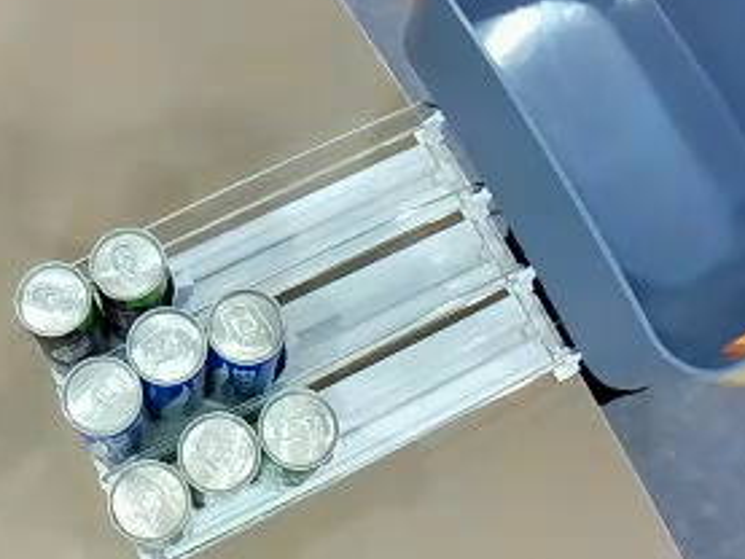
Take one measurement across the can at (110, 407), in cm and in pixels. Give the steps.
Actual span: about 4.9 cm
Edge pixels: (79, 430), (142, 384)
Span in pixels = sqrt((142 - 79)^2 + (430 - 384)^2) = 78 px
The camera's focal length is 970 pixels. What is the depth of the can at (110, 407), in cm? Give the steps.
Distance = focal length * actual span / span in pixels = 970 * 4.9 / 78 = 60.9 cm
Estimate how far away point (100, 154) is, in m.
0.805
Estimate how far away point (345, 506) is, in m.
0.728
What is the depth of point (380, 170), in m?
0.798
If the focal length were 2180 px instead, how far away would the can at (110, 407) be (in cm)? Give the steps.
Distance = focal length * actual span / span in pixels = 2180 * 4.9 / 78 = 136.9 cm
